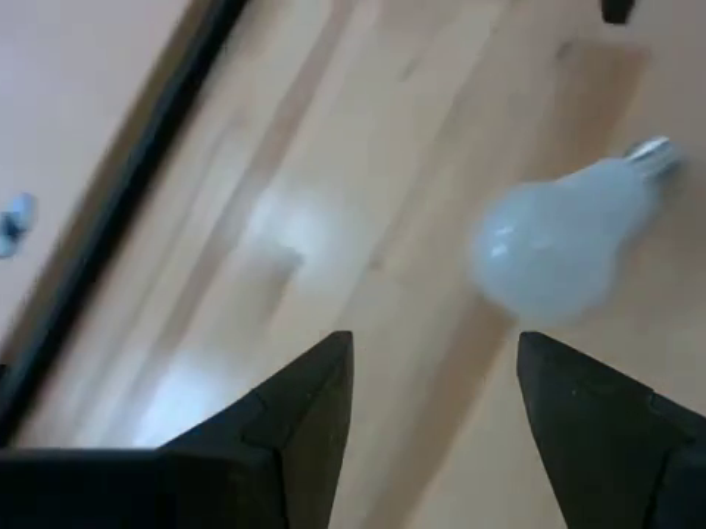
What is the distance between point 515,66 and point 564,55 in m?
0.026

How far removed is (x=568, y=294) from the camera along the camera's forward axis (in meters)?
0.175

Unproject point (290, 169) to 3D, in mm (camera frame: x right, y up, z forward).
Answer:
(-42, 65, 331)

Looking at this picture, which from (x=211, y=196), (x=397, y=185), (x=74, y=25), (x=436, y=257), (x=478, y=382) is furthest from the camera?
(x=74, y=25)

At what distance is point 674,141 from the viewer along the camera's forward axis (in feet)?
0.666

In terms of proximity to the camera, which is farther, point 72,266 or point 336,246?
point 72,266

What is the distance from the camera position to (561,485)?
8.0 cm

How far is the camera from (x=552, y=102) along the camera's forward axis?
241mm

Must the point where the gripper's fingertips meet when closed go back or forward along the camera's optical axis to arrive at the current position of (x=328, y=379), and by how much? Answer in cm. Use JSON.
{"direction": "back", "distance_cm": 2.9}

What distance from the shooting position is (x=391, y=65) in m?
0.309

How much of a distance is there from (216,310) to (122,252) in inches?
5.18

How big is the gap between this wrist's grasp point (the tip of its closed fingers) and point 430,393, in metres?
0.133

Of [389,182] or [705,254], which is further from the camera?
[389,182]

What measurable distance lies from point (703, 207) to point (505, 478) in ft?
0.476

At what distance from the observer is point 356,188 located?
0.965 ft

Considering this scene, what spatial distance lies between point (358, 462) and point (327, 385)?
0.185 meters

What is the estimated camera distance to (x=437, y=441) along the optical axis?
0.735 feet

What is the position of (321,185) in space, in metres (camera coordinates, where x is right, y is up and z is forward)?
(-0.020, 0.051, 0.311)

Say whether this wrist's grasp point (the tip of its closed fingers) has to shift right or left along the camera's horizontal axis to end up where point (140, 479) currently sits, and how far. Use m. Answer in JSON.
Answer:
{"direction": "left", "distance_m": 0.035}

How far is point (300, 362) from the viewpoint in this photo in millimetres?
87

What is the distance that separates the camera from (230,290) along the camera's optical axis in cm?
32.7

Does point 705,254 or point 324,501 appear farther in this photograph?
point 705,254

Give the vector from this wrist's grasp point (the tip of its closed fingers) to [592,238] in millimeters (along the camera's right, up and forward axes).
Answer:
(72, 30, 66)

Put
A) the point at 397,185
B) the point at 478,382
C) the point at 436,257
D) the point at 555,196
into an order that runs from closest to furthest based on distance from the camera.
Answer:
the point at 555,196 → the point at 478,382 → the point at 436,257 → the point at 397,185

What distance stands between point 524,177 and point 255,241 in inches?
7.11

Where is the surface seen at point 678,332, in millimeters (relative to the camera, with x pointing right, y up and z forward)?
(133, -28, 182)

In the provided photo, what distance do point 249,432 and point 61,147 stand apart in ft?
1.759
